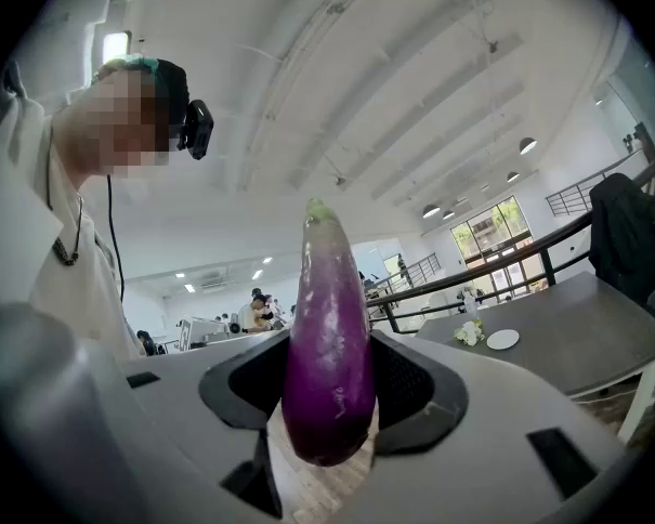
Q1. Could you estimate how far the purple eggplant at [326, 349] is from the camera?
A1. 0.08 m

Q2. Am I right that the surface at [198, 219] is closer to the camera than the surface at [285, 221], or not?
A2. Yes

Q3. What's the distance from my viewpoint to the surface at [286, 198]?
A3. 3.21 m

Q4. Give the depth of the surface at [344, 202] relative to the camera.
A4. 4.25 m

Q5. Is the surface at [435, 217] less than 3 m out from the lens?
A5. No

